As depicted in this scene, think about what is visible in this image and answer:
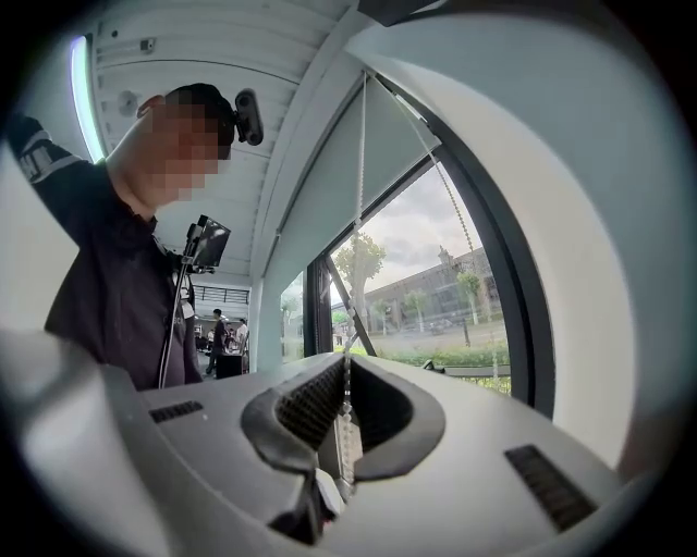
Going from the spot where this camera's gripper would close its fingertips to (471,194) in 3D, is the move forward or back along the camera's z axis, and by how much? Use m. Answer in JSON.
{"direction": "forward", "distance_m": 0.166}

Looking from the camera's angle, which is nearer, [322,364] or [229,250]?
[322,364]

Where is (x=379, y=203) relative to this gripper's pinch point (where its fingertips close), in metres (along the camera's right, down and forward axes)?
(0.129, -0.338, 0.508)

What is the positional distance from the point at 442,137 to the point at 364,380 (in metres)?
0.505

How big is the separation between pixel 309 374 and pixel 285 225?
5.975 feet

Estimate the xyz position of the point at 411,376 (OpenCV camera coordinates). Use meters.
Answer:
(0.032, 0.052, 0.074)

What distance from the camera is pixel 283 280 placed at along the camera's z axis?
1458 mm

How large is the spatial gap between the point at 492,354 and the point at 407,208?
0.618 meters

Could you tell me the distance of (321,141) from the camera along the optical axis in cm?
94.1

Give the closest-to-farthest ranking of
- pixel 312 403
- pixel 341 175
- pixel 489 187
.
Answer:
pixel 312 403 < pixel 489 187 < pixel 341 175

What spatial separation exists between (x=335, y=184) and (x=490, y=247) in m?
0.751

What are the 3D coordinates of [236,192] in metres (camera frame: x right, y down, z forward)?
(-1.308, -0.984, 1.588)

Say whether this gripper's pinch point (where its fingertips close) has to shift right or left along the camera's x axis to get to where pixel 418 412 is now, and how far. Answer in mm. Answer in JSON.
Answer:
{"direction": "right", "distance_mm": 33}

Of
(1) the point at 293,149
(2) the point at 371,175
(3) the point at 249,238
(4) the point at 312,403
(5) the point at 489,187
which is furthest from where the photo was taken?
(3) the point at 249,238

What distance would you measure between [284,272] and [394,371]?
4.863 ft

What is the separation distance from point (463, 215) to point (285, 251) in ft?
4.591

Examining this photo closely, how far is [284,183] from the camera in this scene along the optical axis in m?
1.320

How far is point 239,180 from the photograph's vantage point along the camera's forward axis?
1443mm

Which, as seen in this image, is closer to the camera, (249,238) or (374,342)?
(374,342)

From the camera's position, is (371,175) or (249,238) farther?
(249,238)

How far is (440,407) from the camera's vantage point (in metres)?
0.049

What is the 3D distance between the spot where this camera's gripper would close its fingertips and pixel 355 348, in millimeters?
963

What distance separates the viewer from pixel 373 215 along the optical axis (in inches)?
26.86

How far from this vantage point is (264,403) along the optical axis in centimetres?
5.1

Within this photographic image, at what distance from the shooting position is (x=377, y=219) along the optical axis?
2.246 feet

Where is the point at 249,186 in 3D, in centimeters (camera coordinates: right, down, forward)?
(-111.8, -101.4, 156.8)

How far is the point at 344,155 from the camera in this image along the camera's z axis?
0.733 meters
